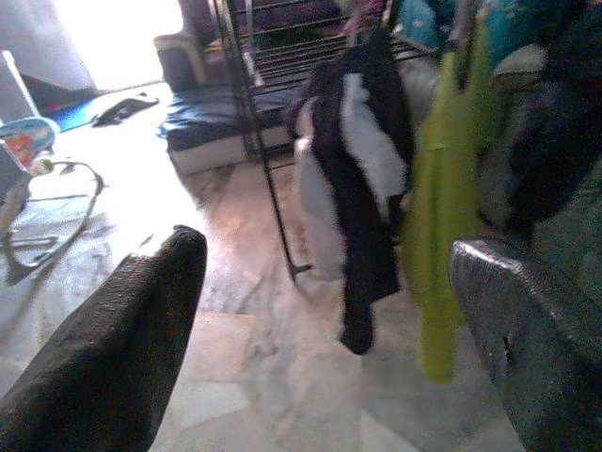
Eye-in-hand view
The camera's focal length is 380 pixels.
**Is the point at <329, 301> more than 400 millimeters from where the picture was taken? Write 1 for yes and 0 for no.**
1

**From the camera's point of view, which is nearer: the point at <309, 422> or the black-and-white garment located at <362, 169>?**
The black-and-white garment located at <362, 169>.

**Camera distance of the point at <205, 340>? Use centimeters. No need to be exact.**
The point at <205, 340> sits about 100 centimeters away.

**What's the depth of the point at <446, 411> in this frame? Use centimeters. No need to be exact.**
Estimated at 81 centimeters.

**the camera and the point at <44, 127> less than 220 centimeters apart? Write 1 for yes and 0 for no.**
1

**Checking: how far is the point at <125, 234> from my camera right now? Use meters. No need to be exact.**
I'd estimate 1.40 meters.

